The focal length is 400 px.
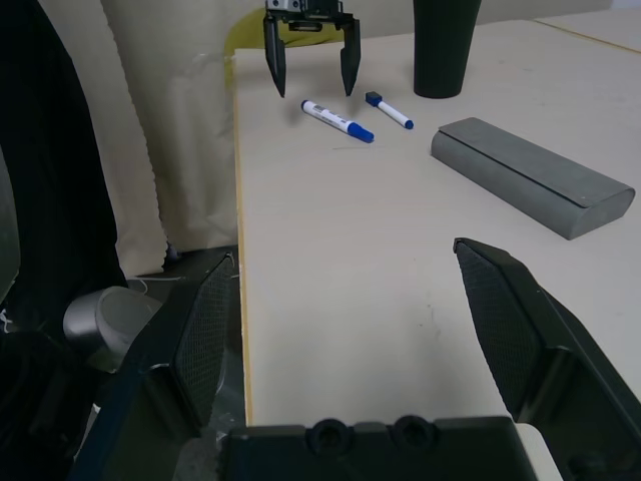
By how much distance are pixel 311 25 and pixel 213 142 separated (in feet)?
2.76

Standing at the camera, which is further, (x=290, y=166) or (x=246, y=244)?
(x=290, y=166)

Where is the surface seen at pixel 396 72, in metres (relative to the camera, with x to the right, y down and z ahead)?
(0.122, -0.254, 0.591)

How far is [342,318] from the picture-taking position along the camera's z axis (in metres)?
0.24

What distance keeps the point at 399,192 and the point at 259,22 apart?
0.84 metres

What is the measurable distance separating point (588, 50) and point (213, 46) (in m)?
0.85

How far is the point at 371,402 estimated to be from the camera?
196 mm

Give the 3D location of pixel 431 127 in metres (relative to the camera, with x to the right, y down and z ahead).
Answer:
(0.129, -0.126, 0.436)

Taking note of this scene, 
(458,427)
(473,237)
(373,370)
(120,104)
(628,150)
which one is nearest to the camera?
(458,427)

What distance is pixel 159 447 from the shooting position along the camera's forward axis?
79 mm

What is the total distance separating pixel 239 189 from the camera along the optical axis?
368mm

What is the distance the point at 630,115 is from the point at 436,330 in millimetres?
385

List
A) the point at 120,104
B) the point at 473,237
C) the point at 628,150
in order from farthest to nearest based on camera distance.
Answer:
the point at 120,104, the point at 628,150, the point at 473,237

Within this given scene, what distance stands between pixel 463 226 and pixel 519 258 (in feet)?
0.15

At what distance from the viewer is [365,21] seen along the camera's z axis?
104.0 cm

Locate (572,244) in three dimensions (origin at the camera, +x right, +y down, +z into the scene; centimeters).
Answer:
(18.2, 0.2, 27.5)

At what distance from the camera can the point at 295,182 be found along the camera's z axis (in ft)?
1.20

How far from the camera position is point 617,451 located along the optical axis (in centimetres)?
6.6

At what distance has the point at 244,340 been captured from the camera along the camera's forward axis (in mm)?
231

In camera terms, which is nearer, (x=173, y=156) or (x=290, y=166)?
(x=290, y=166)

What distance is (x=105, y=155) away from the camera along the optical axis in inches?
43.16

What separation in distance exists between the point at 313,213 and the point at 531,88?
0.38m

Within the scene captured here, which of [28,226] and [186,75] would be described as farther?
[186,75]
